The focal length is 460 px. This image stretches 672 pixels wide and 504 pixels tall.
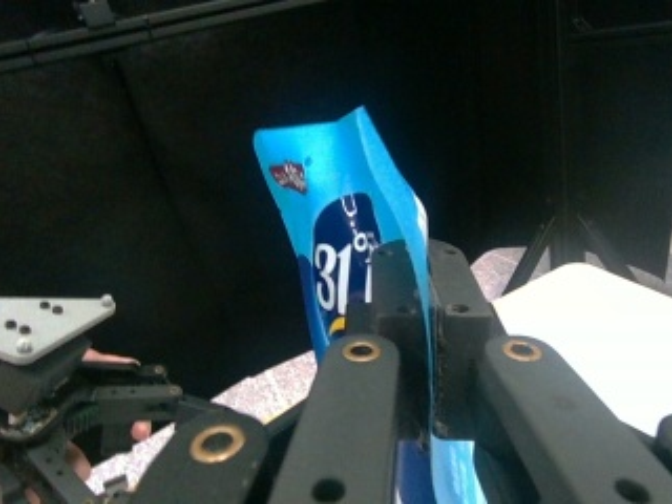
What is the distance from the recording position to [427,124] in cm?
119.5

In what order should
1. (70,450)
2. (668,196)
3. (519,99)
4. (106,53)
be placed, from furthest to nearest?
(519,99) > (668,196) > (106,53) > (70,450)

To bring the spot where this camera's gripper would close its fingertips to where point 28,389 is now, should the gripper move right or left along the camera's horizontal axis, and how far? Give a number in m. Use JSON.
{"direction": "left", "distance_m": 0.166}

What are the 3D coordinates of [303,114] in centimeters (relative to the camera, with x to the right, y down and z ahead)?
(-7.3, -31.8, 106.5)

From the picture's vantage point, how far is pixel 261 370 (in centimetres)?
126.0

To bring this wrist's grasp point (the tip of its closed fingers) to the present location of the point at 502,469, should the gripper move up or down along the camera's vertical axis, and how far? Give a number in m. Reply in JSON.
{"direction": "down", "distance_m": 0.025}

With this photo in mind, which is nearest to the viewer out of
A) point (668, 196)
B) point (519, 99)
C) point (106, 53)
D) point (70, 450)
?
point (70, 450)

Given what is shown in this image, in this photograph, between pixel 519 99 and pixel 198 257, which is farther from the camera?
pixel 519 99

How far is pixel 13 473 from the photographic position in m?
0.234

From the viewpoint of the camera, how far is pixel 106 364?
301 millimetres

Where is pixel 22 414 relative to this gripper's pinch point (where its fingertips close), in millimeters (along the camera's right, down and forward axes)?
(-176, 76, 132)

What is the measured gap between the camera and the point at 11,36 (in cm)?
82.7

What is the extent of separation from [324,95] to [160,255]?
521 mm

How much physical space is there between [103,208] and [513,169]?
43.13 inches

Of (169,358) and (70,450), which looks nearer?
(70,450)

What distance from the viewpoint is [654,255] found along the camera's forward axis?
3.908ft

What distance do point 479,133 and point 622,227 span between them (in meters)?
0.492

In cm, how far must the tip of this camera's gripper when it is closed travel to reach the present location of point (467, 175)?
127.2

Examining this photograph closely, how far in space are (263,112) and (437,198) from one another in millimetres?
547

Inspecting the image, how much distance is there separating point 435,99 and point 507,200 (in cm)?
42.5

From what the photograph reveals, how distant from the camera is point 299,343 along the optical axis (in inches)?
50.39

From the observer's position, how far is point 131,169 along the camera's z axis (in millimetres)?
979

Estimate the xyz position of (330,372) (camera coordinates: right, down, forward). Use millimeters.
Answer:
(-1, 18, 67)

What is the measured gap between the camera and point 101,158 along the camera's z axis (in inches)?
37.55

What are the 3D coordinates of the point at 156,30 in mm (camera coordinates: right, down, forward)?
(-324, -404, 856)

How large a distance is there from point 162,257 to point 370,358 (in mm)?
1066
